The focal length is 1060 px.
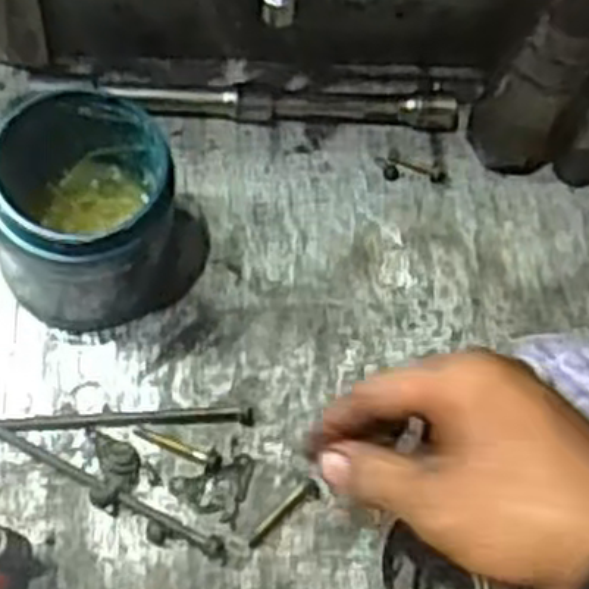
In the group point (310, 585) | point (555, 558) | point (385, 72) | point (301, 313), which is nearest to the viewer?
point (555, 558)

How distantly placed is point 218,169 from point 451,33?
16.2 centimetres

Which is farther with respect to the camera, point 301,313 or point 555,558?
point 301,313

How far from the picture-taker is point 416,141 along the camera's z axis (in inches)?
25.67

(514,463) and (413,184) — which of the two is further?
(413,184)

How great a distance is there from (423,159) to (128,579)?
30.0cm

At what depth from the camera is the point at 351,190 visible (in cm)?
63.3

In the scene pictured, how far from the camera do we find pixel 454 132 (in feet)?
2.159

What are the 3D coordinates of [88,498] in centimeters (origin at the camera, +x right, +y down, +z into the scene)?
(-10.4, 10.3, 53.0)

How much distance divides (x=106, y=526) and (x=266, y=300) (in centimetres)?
15.2

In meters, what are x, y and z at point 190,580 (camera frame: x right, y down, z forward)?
(-0.052, 0.140, 0.521)

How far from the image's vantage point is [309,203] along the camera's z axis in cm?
62.4

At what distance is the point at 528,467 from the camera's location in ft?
1.245

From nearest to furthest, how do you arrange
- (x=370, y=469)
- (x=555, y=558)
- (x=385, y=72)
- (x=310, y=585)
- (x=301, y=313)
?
1. (x=555, y=558)
2. (x=370, y=469)
3. (x=310, y=585)
4. (x=301, y=313)
5. (x=385, y=72)

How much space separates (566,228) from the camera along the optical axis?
641 mm

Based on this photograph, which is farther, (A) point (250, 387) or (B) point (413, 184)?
(B) point (413, 184)

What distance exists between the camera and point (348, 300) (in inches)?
23.61

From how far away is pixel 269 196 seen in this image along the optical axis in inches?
24.50

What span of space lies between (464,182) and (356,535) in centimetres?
22.4

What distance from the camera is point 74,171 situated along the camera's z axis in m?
0.581

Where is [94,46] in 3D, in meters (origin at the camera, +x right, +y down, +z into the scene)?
(-0.122, -0.152, 0.632)

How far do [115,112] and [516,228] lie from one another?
25.5 cm

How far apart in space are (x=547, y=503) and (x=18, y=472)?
275 millimetres
